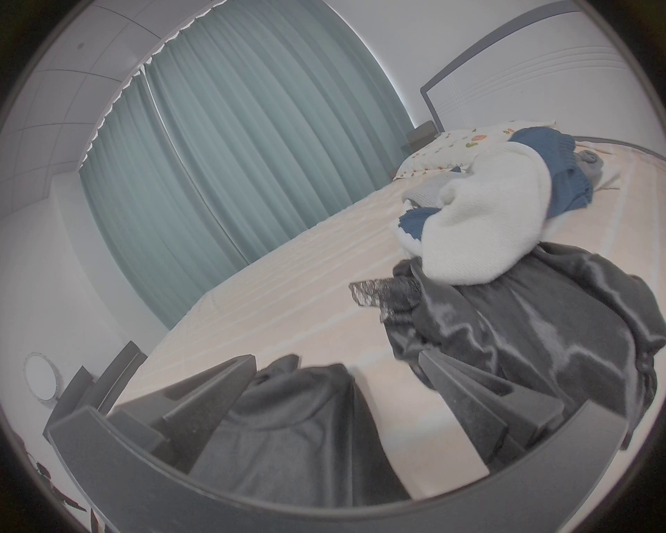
Query: Which lies at the greater depth: pixel (x=305, y=118) or pixel (x=216, y=204)?
Result: Pixel (x=216, y=204)
Query: Judging from the image, how far is pixel (x=182, y=354) from pixel (x=305, y=118) (millimeters)?
Result: 1474 mm
Query: I'd like the distance from the camera to pixel (x=288, y=189). Report lengths in millimeters.
Result: 1222 mm
